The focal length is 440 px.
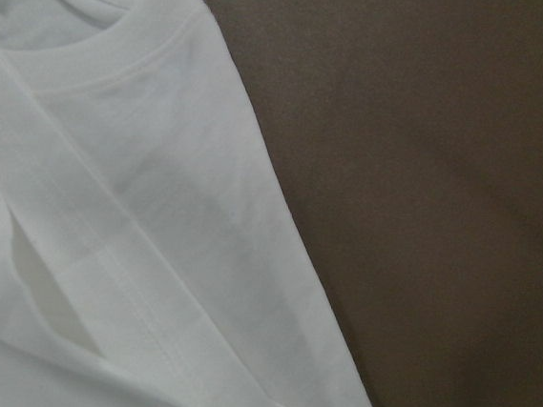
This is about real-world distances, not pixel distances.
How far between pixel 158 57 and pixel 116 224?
0.241ft

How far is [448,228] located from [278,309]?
0.07 meters

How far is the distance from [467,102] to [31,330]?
0.20 meters

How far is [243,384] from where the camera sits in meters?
0.17

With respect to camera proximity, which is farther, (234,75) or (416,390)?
(234,75)

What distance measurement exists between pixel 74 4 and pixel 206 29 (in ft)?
0.21

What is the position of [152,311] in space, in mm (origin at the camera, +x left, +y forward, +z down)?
(48, 176, 43)

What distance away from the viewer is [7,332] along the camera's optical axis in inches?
7.35

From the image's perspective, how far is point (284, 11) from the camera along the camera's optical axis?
7.21 inches

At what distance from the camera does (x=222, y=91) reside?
18.2 cm

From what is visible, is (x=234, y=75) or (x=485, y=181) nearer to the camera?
(x=485, y=181)

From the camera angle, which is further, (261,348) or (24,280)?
(24,280)

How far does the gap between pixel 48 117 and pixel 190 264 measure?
9.3 centimetres

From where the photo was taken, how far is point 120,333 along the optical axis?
0.18 meters

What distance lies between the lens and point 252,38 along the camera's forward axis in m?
0.18

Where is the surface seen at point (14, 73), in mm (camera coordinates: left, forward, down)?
(118, 201, -59)

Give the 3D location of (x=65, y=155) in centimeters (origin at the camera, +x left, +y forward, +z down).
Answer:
(9.0, 19.1, -2.1)

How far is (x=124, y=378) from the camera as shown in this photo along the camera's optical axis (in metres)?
0.17

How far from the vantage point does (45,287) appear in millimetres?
186

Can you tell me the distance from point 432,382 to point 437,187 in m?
0.07

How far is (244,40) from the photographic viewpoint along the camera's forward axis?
0.18m
